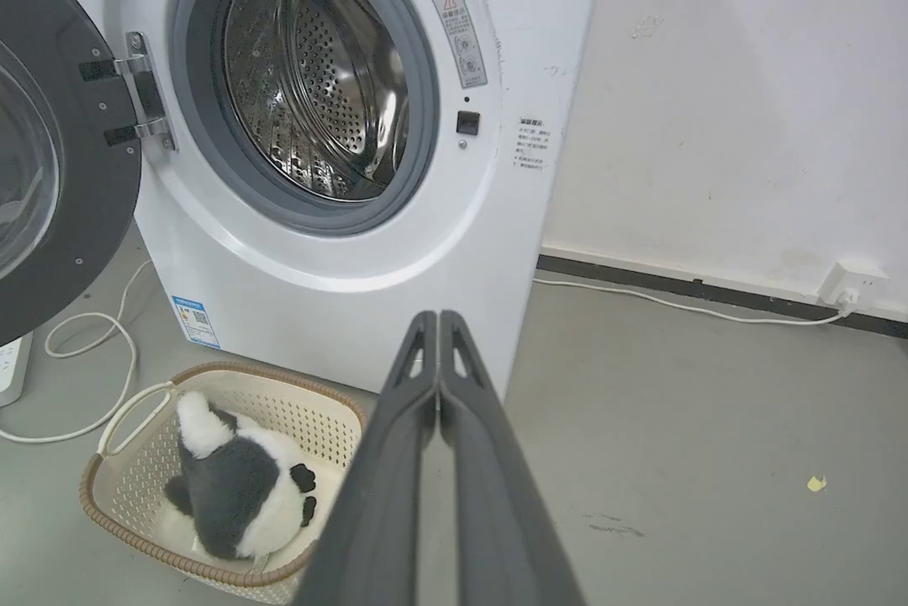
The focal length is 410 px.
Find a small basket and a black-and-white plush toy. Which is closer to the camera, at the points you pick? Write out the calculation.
Small basket: pixel (301, 409), depth ~ 58.2 cm
Black-and-white plush toy: pixel (241, 486), depth ~ 47.3 cm
Compare the depths: 47.3 < 58.2
Closer to the camera: black-and-white plush toy
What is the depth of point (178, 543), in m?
0.518
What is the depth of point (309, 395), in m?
0.566
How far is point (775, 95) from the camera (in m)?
0.723
